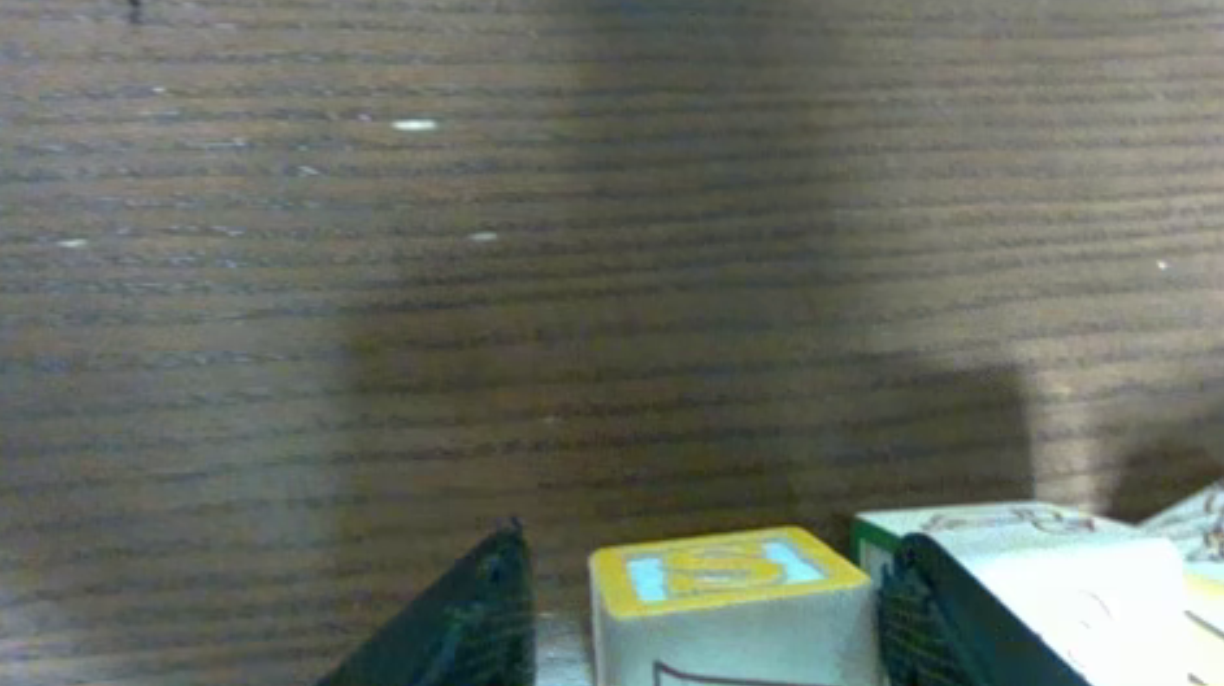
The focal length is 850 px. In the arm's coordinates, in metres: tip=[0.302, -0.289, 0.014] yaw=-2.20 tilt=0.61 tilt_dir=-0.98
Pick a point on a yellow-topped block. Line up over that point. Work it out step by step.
Yellow-topped block: at (731, 622)
Spot straight below the gripper: (703, 577)
Error right in the picture ≈ -0.001 m
Error up in the picture ≈ -0.001 m
Picture right, in the arm's axes = (cos(yaw), sin(yaw)) = (cos(-2.20), sin(-2.20)) = (-0.589, -0.808)
Picture up, in the arm's axes = (-sin(yaw), cos(yaw)) = (0.808, -0.589)
Move = error right × picture right + error up × picture up = -0.001 × (-0.589, -0.808) + (-0.001) × (0.808, -0.589) = (0.000, 0.001) m
New position = tip + move = (0.302, -0.289) + (0.000, 0.001) = (0.302, -0.288) m
Length of the move = √(0.000² + 0.001²) = 0.001 m
Lined up to begin with (within 0.02 m)? 0.001 < 0.02, so yes
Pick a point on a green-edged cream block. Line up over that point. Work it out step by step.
Green-edged cream block: at (1014, 575)
Spot straight below the gripper: (703, 577)
Error right in the picture ≈ 0.034 m
Error up in the picture ≈ 0.000 m
Picture right, in the arm's axes = (cos(yaw), sin(yaw)) = (cos(-2.20), sin(-2.20)) = (-0.589, -0.808)
Picture up, in the arm's axes = (-sin(yaw), cos(yaw)) = (0.808, -0.589)
Move = error right × picture right + error up × picture up = 0.034 × (-0.589, -0.808) + 0.000 × (0.808, -0.589) = (-0.020, -0.027) m
New position = tip + move = (0.302, -0.289) + (-0.020, -0.027) = (0.282, -0.316) m
Length of the move = √((-0.020)² + (-0.027)²) = 0.034 m
Lined up to begin with (within 0.02 m)? 0.034 ≥ 0.02, so no
